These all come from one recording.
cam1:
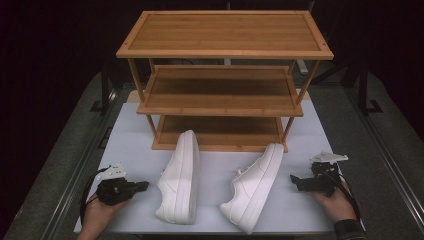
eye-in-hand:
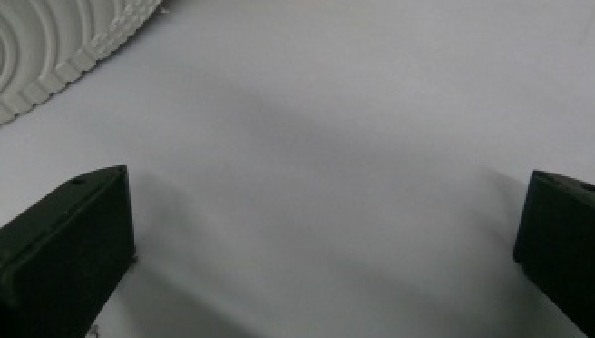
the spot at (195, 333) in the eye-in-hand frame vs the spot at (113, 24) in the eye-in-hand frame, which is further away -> spot at (113, 24) in the eye-in-hand frame
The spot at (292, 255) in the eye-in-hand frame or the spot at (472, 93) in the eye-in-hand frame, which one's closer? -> spot at (292, 255) in the eye-in-hand frame
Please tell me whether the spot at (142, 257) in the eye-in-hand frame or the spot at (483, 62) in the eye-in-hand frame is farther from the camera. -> spot at (483, 62) in the eye-in-hand frame
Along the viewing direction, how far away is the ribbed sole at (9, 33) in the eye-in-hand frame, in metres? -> 0.094
